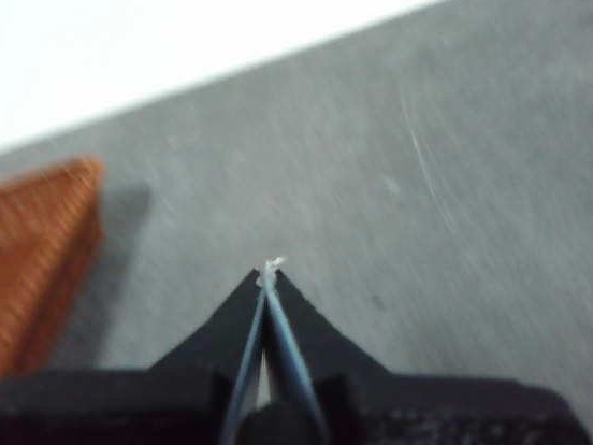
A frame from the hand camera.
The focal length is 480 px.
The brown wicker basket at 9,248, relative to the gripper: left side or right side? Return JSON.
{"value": "left"}

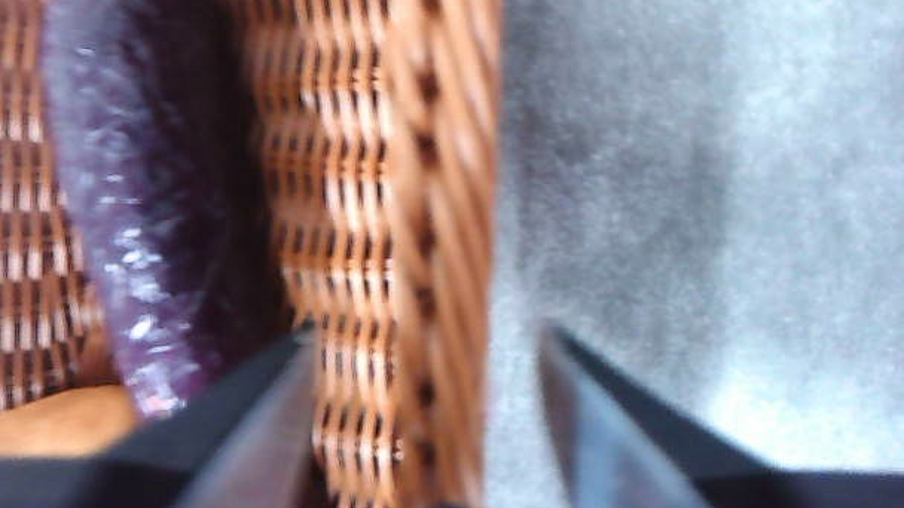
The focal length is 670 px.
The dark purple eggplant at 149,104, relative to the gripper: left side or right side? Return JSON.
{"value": "left"}

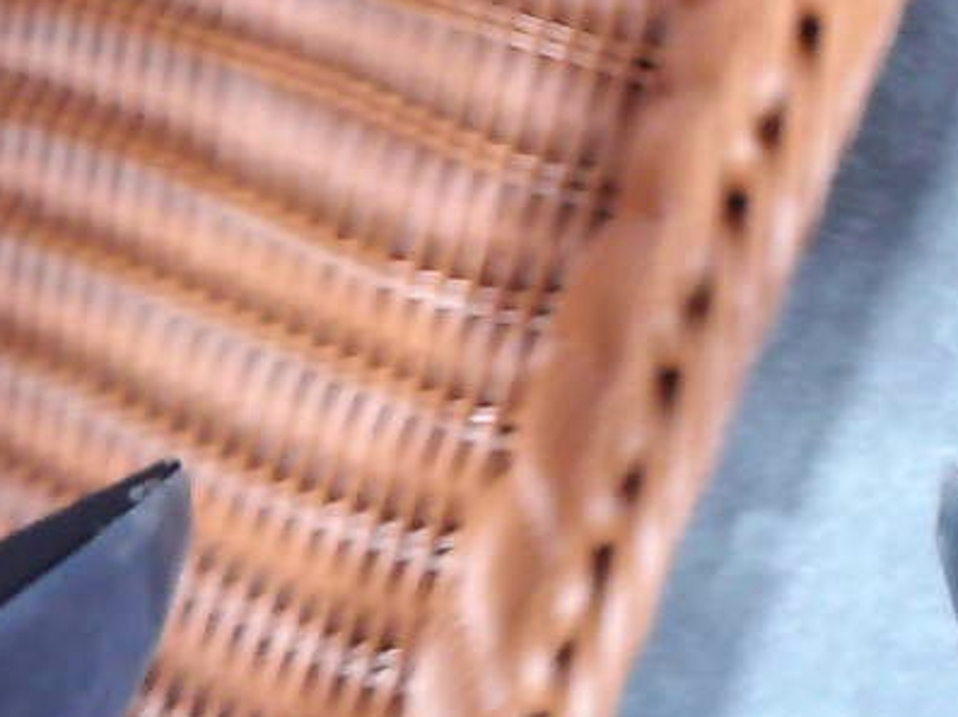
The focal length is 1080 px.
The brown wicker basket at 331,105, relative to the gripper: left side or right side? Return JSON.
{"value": "left"}

